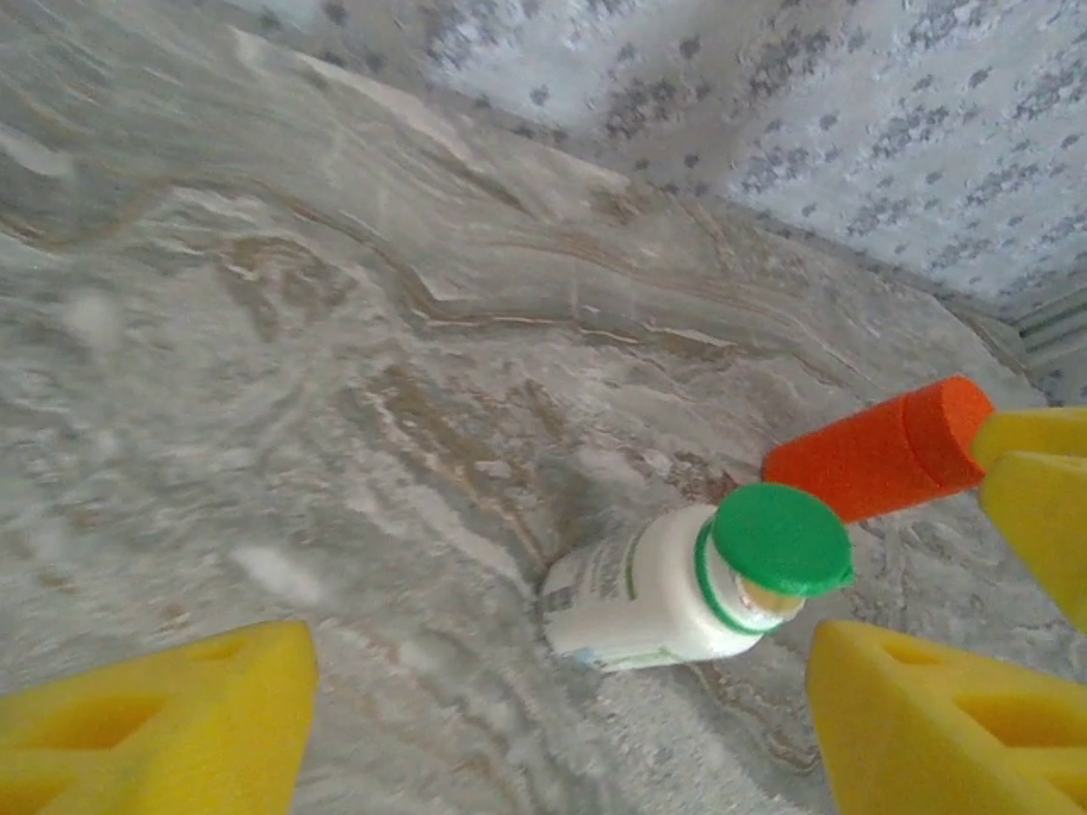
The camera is 9.8 in above the table.
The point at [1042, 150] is 5.1 in above the table.
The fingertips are 6.4 in off the table.
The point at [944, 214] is 2.3 in above the table.
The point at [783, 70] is 3.7 in above the table.
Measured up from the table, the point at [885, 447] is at 3.0 in.
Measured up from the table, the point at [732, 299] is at 0.0 in.
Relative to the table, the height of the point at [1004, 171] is 4.2 in.
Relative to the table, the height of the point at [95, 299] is 0.0 in.
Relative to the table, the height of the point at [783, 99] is 3.1 in.
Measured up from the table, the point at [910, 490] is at 3.0 in.
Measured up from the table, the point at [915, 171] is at 3.0 in.
